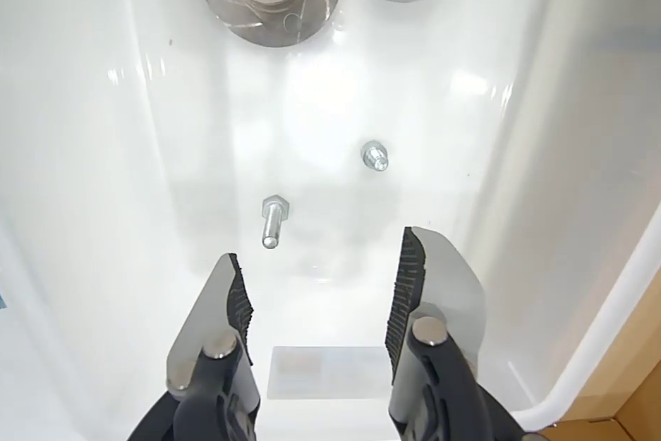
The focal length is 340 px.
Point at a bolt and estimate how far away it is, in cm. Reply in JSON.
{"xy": [274, 210], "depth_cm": 18.1}
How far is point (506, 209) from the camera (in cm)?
18.2
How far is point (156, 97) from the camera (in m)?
0.154
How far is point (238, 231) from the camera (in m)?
0.195
